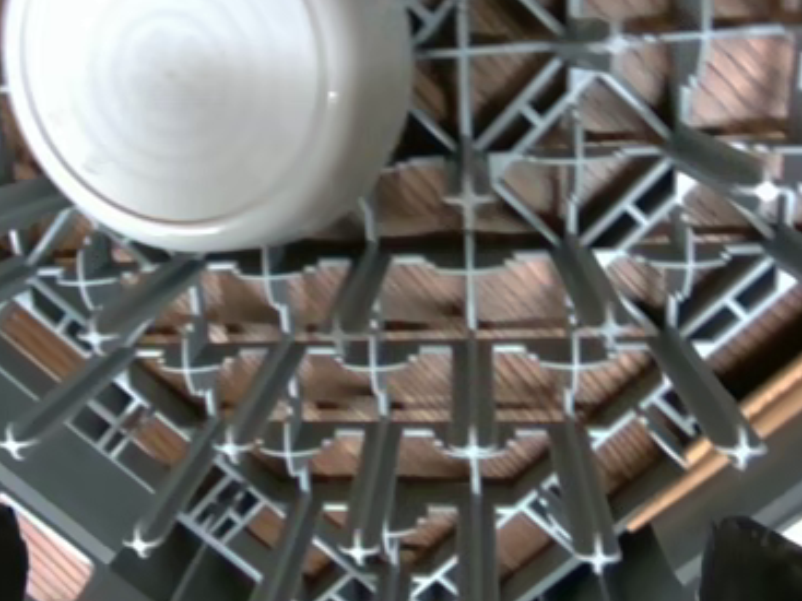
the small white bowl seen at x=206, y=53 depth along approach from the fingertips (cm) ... 11.6
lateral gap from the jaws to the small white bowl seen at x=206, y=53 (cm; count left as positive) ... 4.0
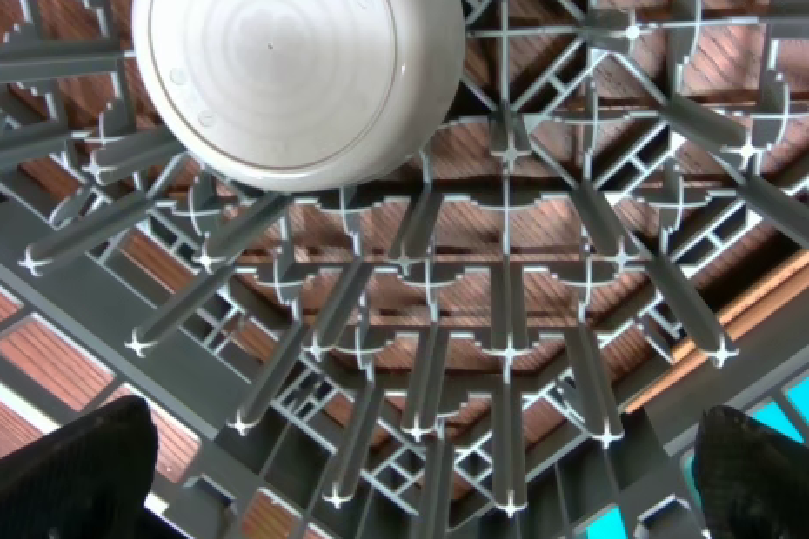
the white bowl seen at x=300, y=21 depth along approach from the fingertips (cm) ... 11.3
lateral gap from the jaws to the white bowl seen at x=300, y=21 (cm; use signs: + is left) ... 3.9
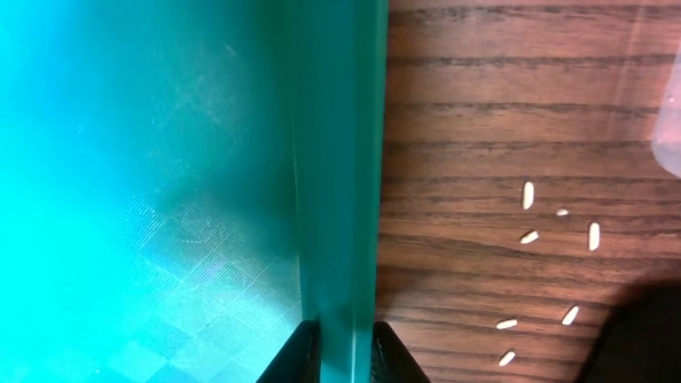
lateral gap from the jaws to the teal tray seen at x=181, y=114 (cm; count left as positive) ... 3.3
